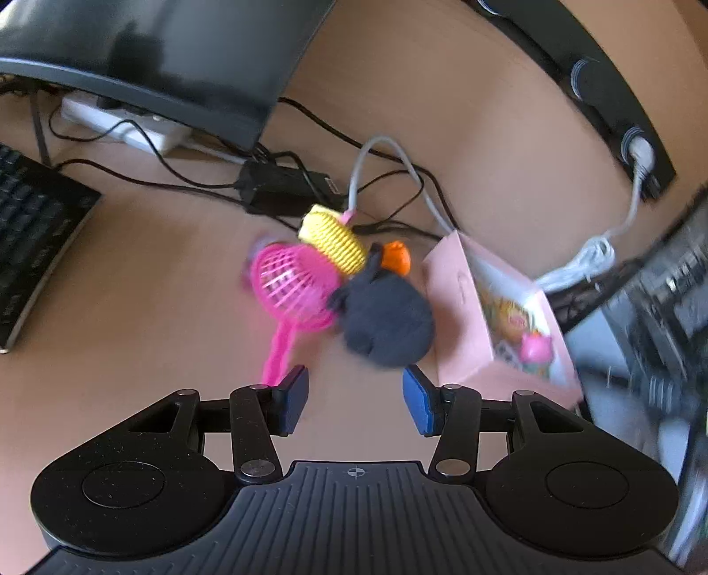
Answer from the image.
which is nearer, the spot at pixel (345, 297) or the spot at pixel (560, 462)
Answer in a sentence. -> The spot at pixel (560, 462) is the nearer one.
which is nearer, the spot at pixel (295, 109) or the spot at pixel (459, 50)
Answer in a sentence. -> The spot at pixel (459, 50) is the nearer one.
Can you estimate how far the spot at pixel (459, 50) is from the spot at pixel (421, 24)? Answer in a sentence. -> They're about 50 millimeters apart.
Estimate, in the real 3D scene, the distance from the spot at pixel (486, 35) to the spot at pixel (345, 297). Tell me briefly. -> About 319 millimeters.
Tell me the distance from the viewpoint to the spot at pixel (263, 195). Tell me briefly. -> Close to 313 millimeters.
Checking: how far is the spot at pixel (486, 35) from my camera right now? Tell me briefly. -> About 257 millimeters from the camera.
From this vantage point, how far off is the spot at pixel (421, 24)? Tell me briefly. -> Around 257 millimeters.
